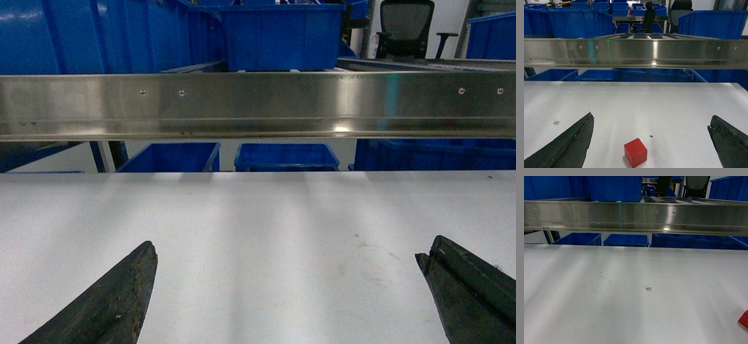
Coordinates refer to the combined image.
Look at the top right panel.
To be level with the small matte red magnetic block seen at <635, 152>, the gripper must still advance 94 mm.
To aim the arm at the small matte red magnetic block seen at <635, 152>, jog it 18 mm to the left and 173 mm down.
